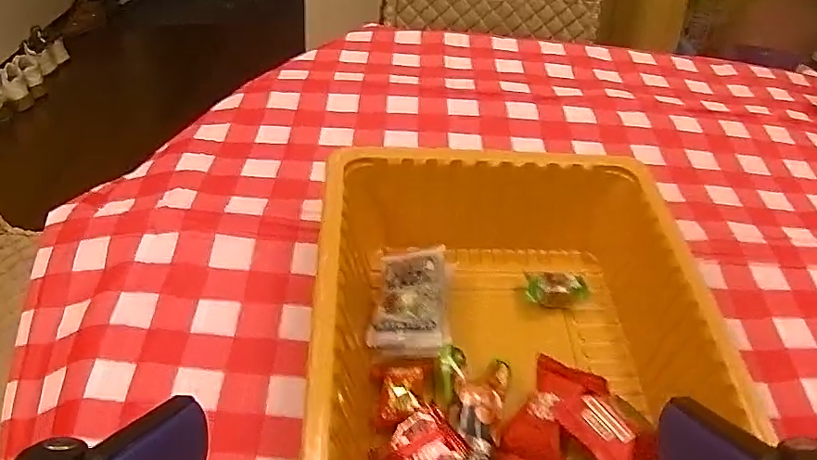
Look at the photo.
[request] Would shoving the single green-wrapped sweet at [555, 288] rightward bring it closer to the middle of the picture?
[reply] No.
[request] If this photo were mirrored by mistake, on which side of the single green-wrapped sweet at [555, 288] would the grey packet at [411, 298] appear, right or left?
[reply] Right.
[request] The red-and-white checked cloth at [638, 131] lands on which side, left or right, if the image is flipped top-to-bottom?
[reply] Right.
